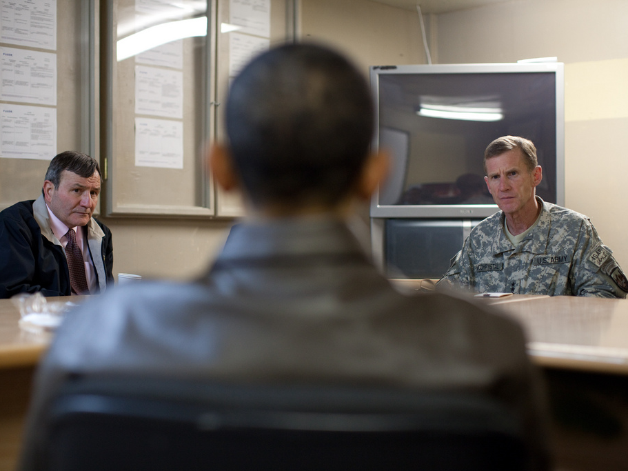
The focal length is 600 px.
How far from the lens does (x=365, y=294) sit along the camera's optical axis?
0.53 metres

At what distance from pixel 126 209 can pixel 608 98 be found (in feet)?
10.1

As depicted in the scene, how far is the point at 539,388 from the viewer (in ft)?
1.82

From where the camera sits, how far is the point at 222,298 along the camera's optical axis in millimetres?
517

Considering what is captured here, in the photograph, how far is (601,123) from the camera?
12.8ft

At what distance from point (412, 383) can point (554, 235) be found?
2.25m

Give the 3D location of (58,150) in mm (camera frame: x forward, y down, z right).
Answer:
(2963, -425, -1279)

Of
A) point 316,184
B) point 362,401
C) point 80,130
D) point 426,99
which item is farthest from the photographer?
point 426,99

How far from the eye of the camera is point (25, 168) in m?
2.86

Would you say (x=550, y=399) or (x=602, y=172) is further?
(x=602, y=172)

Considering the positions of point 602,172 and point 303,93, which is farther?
point 602,172

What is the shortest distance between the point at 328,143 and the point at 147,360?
0.25 m

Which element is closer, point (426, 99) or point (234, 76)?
point (234, 76)

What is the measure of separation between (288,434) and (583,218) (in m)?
2.40

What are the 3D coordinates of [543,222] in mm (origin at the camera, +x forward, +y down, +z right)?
(2586, -56, 987)

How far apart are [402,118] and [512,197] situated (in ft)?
4.46

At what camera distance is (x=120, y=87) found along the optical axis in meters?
3.15

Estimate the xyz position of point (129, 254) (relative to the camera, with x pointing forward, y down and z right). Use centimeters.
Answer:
(325, 11, -101)

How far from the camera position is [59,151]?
9.74ft

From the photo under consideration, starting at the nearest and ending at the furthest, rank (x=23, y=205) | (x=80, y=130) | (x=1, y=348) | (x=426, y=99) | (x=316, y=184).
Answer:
1. (x=316, y=184)
2. (x=1, y=348)
3. (x=23, y=205)
4. (x=80, y=130)
5. (x=426, y=99)

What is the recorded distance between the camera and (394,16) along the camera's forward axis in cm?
440

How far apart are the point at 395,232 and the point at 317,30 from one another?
1.49 m

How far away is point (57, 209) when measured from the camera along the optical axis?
8.33ft
